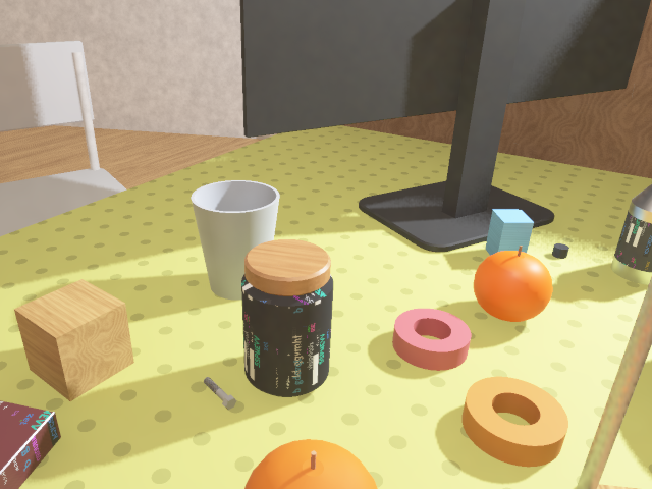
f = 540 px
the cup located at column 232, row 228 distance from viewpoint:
49 cm.
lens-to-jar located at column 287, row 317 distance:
37 cm.
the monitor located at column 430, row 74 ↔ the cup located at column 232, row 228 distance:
31 cm.
